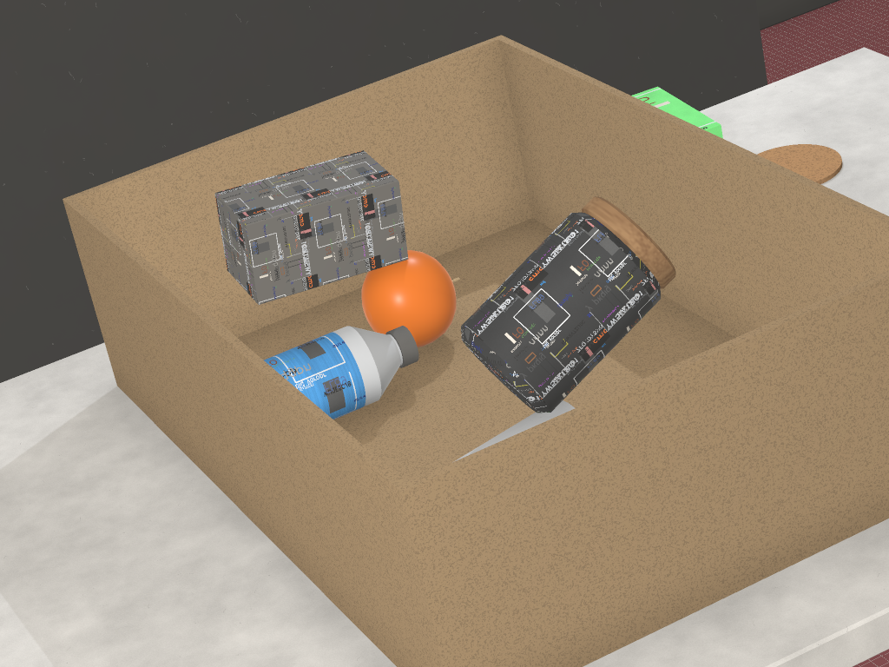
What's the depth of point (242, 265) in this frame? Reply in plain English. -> Depth: 6.0 ft.
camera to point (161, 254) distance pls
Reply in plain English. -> 6.3 ft, roughly.
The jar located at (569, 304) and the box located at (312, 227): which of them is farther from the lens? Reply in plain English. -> The box is deeper.
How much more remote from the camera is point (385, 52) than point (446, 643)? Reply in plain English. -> My estimate is 2.8 ft.
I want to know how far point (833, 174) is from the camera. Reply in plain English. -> It's roughly 6.6 ft from the lens.
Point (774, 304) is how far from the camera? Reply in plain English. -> 5.7 ft, roughly.
